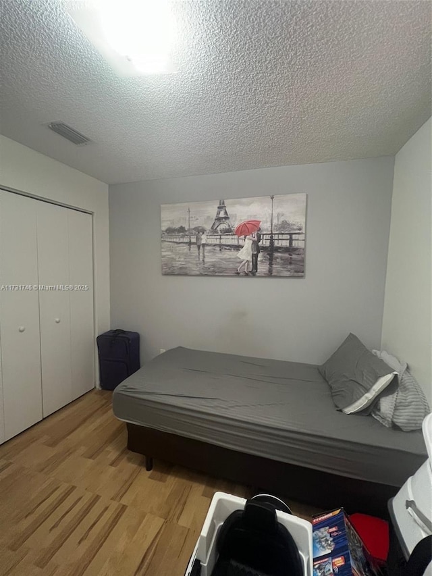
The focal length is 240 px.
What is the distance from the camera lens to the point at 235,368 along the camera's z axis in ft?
7.34

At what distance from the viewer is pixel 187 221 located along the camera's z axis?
2.66 metres

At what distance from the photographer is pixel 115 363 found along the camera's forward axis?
109 inches

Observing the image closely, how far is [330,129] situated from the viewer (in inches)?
68.4

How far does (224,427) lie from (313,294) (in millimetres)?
1511

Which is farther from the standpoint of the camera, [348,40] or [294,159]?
[294,159]

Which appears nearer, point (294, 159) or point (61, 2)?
point (61, 2)

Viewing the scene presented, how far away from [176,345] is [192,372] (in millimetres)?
760

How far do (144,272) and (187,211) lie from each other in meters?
0.91

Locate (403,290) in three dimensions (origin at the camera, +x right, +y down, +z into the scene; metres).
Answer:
(1.46, 0.02, 1.83)

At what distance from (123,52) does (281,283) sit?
205 cm

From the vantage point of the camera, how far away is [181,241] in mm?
2699

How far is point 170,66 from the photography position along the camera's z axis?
120cm

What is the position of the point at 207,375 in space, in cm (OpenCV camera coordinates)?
(-7, 77, 207)

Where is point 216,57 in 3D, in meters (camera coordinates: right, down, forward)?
(0.00, -1.12, 1.15)

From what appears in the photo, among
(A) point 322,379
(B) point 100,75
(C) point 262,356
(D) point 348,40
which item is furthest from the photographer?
(C) point 262,356

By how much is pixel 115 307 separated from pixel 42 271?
0.95 m

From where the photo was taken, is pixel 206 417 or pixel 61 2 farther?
pixel 206 417

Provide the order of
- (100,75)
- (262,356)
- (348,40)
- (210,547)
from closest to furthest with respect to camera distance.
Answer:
(210,547)
(348,40)
(100,75)
(262,356)

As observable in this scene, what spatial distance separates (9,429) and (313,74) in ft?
11.0

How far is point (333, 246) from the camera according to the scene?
2.30 metres

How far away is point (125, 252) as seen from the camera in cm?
294

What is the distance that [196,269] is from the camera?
2684 mm
